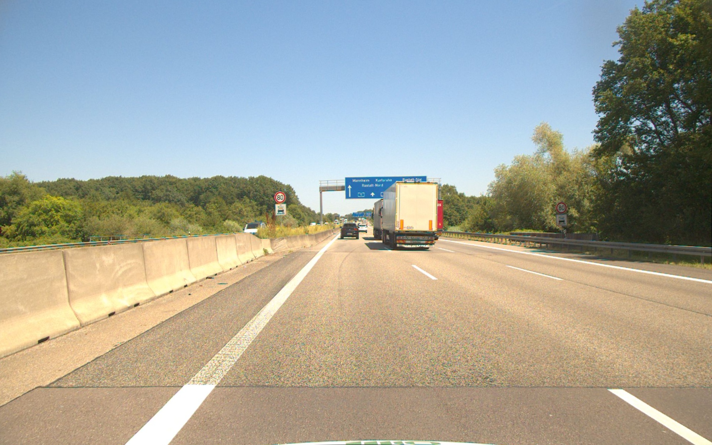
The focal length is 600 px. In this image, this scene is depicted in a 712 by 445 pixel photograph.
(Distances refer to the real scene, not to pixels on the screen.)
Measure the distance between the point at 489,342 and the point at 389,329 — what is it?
1.58m

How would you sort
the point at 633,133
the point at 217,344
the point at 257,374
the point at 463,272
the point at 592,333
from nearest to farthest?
the point at 257,374 → the point at 217,344 → the point at 592,333 → the point at 463,272 → the point at 633,133

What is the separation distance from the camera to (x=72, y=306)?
9106 millimetres

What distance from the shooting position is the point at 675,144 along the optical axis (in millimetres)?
33255

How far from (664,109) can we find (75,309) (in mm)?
35253

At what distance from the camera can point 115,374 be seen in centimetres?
616

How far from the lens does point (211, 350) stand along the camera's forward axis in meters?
7.38

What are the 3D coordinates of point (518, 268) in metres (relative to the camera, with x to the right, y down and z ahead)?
(5.74, 1.71, 21.87)

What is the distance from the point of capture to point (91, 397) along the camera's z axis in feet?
17.5

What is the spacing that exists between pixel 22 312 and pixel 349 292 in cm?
736

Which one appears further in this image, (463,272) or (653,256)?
(653,256)

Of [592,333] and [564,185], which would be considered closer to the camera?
[592,333]

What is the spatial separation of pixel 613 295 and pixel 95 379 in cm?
1112

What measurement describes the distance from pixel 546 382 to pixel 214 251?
1485 centimetres

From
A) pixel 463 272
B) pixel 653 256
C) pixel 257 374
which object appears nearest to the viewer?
pixel 257 374

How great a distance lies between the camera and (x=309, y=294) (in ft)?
43.8

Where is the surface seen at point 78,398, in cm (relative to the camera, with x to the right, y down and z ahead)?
(-251, 152, 531)

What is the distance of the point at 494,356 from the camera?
7145mm

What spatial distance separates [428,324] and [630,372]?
360cm

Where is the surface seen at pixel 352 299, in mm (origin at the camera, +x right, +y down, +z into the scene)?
(-192, 1605, 12458)

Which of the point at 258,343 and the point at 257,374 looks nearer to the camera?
the point at 257,374

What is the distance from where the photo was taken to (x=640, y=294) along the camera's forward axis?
13.7m

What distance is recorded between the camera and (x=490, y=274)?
18.9 metres
